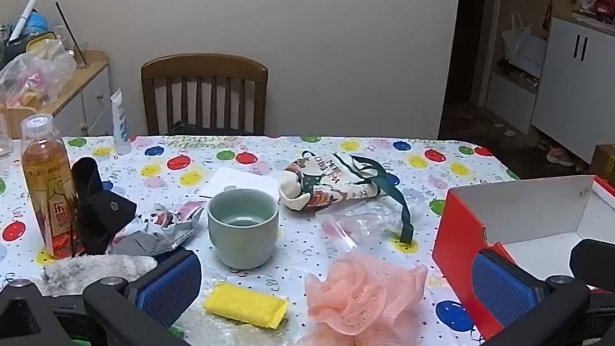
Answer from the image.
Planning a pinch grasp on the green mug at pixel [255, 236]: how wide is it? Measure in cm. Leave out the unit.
8.4
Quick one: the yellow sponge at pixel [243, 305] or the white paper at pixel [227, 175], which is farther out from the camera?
white paper
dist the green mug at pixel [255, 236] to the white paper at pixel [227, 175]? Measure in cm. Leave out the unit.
26.2
